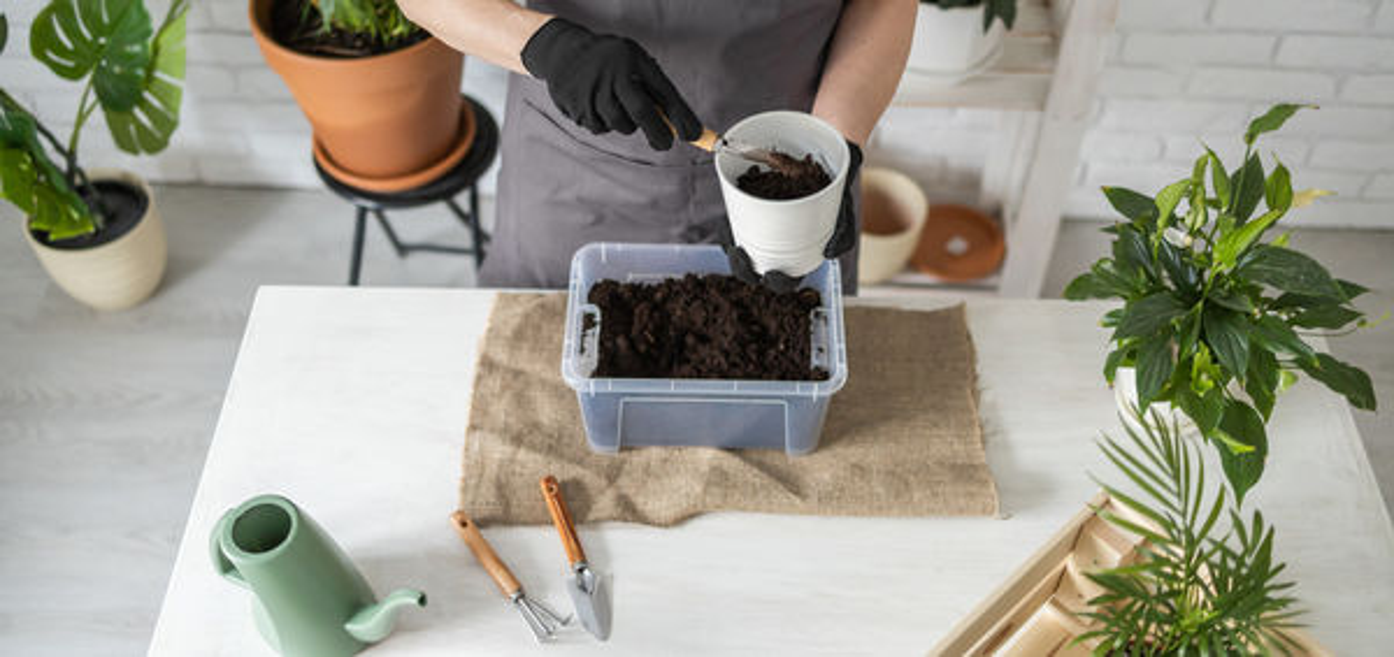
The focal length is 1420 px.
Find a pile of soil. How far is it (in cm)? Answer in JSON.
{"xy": [705, 330], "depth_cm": 154.0}
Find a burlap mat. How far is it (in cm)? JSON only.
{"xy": [846, 474], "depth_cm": 156.9}
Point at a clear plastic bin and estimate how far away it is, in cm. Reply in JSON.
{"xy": [695, 395], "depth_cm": 150.4}
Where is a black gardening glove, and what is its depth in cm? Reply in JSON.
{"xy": [607, 84], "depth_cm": 150.7}
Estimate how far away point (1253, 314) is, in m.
1.46
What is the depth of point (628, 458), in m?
1.59
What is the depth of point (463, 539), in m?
1.53
